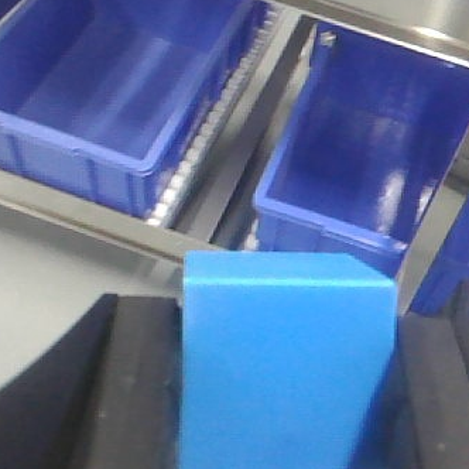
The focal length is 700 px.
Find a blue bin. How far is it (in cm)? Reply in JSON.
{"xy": [86, 96], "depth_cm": 126.9}
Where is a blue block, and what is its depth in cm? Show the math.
Position in the image: (288, 331)
Opposite edges: (184, 371), (385, 376)
Apparent size = sqrt((385 - 184)^2 + (376 - 371)^2) = 201 px
Actual size ≈ 3.2 cm
Depth = focal length * actual size / apparent size = 700 * 3.2 / 201 = 11.1 cm
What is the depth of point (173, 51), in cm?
138.6
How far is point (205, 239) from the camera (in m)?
1.178
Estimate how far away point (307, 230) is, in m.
1.002
